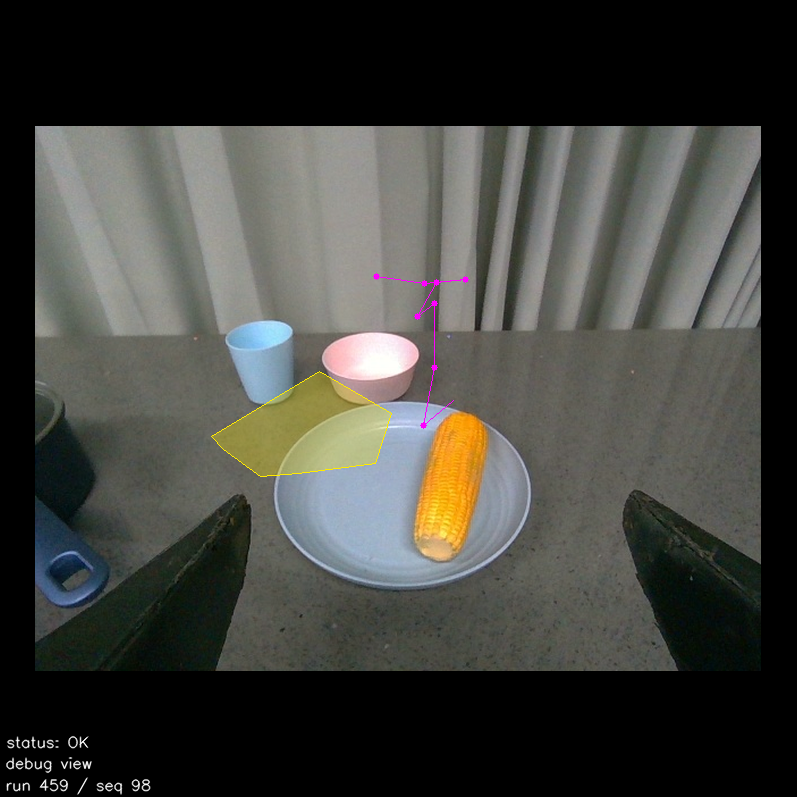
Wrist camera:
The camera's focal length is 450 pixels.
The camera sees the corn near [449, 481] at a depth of 37 cm.
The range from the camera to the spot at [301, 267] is 69 cm.
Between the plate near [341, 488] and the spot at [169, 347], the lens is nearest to the plate near [341, 488].
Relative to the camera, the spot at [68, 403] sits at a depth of 56 cm.
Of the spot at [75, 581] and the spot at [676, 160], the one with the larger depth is the spot at [676, 160].
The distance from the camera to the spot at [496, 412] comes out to 54 cm.
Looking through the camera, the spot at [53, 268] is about 69 cm away.
